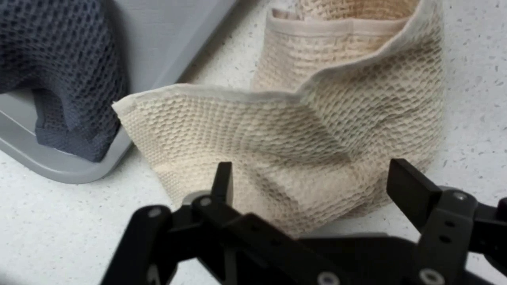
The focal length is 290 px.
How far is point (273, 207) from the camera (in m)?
0.200
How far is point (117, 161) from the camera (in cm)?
23.1
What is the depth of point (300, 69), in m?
0.147
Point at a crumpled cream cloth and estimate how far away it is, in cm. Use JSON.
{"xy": [237, 126], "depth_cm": 17.1}
